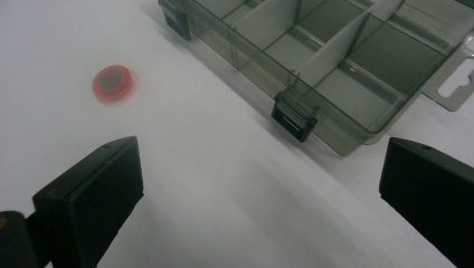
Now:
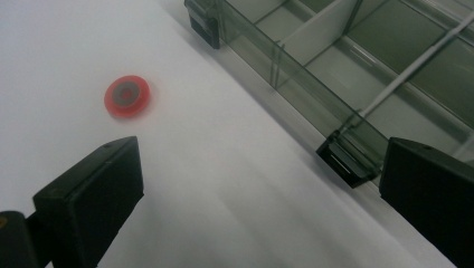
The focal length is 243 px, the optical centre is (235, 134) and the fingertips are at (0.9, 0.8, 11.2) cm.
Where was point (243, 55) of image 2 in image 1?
[209, 43]
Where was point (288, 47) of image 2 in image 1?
[241, 29]
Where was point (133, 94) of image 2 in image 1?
[117, 80]
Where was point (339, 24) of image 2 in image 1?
[287, 13]
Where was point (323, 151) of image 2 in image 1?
[276, 114]
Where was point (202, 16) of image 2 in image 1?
[173, 11]
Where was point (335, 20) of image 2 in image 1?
[282, 9]
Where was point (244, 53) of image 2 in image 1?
[210, 41]
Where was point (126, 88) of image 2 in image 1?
[111, 76]
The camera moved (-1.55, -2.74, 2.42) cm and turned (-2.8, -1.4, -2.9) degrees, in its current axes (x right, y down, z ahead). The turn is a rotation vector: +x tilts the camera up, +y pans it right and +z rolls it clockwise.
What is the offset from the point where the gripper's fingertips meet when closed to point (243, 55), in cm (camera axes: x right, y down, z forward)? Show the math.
In image 1: (209, 43)
Lens distortion: small
Corrected for the turn = (209, 43) rotated by (2.8, 1.4, 2.9) degrees = (220, 28)
Disparity in y = 28 - 55 = -27 px
Pixels from centre = 28 - 134 = -106 px
Depth = (focal length * move down - pixels from centre * move ahead) / disparity = (243 * (-2.74) - (-106) * 2.42) / (-27) = (-665.82 - (-256.52)) / (-27) = -409.3 / (-27) = 15.2 cm
Right of the camera = (x - centre x) * depth / focal length = (243 - 235) * 15.2 / 243 = 0.5 cm
Down from the camera = (y - centre y) * depth / focal length = (55 - 134) * 15.2 / 243 = -4.9 cm
From the fingertips = (right, down, depth) - fingertips = (0.5, -4.9, 15.2) - (0.9, 0.8, 11.2) = (-0.4, -5.7, 4.0) cm
If I closed now, would that point be between the fingertips? no
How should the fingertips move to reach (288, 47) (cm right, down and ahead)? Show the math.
In image 1: (241, 29)
Lens distortion: small
Corrected for the turn = (241, 29) rotated by (2.8, 1.4, 2.9) degrees = (253, 15)
Disparity in x = 253 - 288 = -35 px
Pixels from centre = 253 - 235 = 18 px
Depth = (focal length * move right - pixels from centre * move ahead) / disparity = (243 * (-1.55) - 18 * 2.42) / (-35) = (-376.65 - 43.56) / (-35) = -420.21 / (-35) = 12.0 cm
Right of the camera = (x - centre x) * depth / focal length = (288 - 235) * 12.0 / 243 = 2.6 cm
Down from the camera = (y - centre y) * depth / focal length = (47 - 134) * 12.0 / 243 = -4.3 cm
From the fingertips = (right, down, depth) - fingertips = (2.6, -4.3, 12.0) - (0.9, 0.8, 11.2) = (1.7, -5.1, 0.8) cm
If I closed now, would that point be between the fingertips? no
